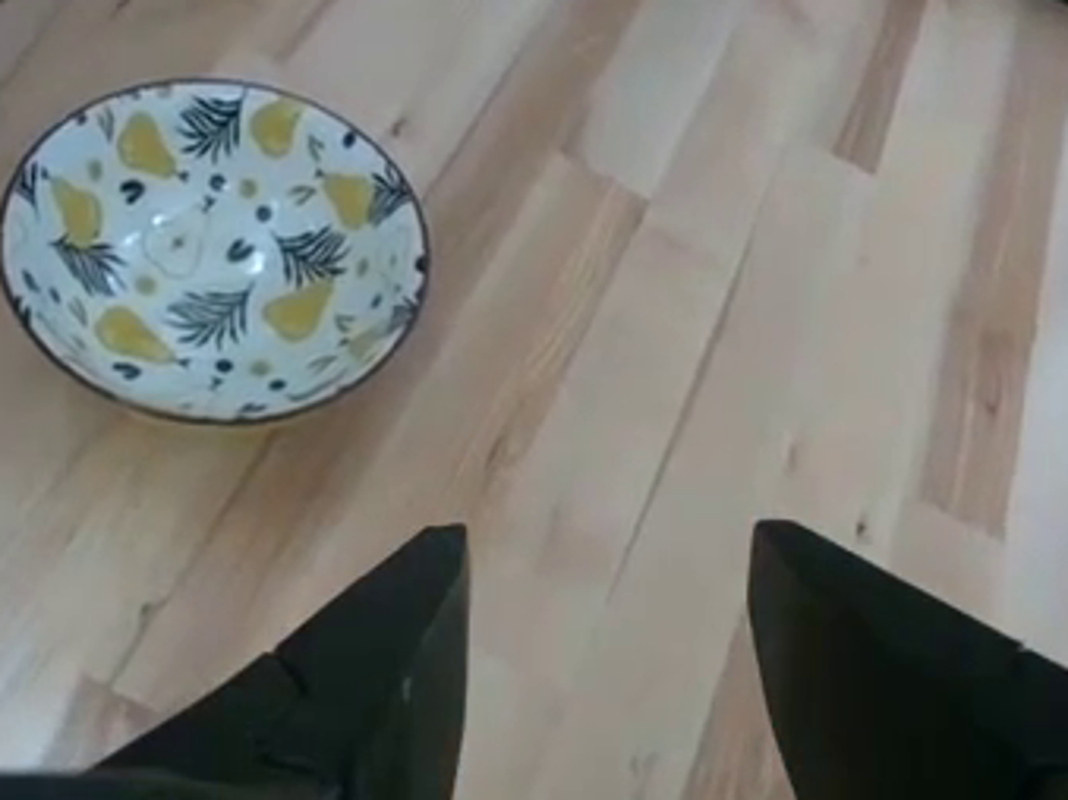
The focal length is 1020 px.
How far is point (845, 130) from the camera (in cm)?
48.2
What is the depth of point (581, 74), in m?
0.45
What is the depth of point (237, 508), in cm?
31.5
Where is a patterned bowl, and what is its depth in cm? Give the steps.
Position in the image: (209, 228)
Edge pixels: (212, 80), (212, 423)
Apparent size = 423 - 80 = 343 px
Real size ≈ 10.8 cm
Distance from the camera = focal length * real size / apparent size = 1020 * 10.8 / 343 = 32.1 cm
